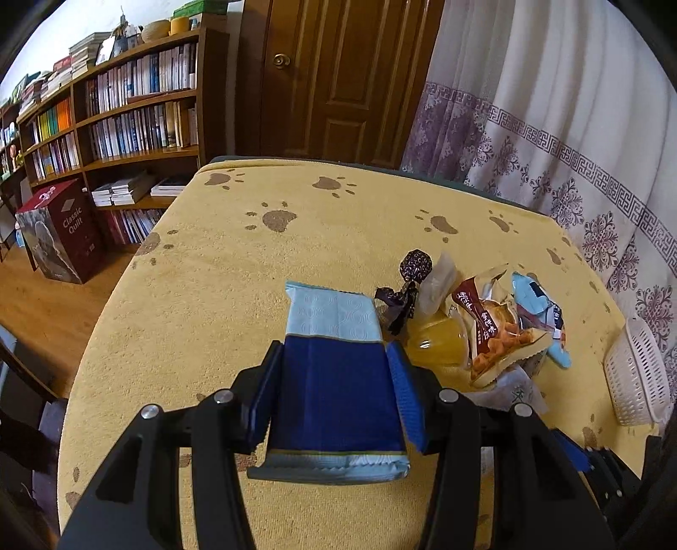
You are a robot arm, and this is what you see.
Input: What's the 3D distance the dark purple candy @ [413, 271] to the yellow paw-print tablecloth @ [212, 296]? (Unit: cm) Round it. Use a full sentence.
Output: The distance of the dark purple candy @ [413, 271] from the yellow paw-print tablecloth @ [212, 296] is about 18 centimeters.
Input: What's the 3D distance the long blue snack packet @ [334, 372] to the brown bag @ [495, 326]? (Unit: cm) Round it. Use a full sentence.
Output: The distance of the long blue snack packet @ [334, 372] from the brown bag @ [495, 326] is about 12 centimeters.
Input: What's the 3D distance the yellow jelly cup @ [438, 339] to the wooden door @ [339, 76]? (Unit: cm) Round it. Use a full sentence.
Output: The distance of the yellow jelly cup @ [438, 339] from the wooden door @ [339, 76] is about 114 centimeters.
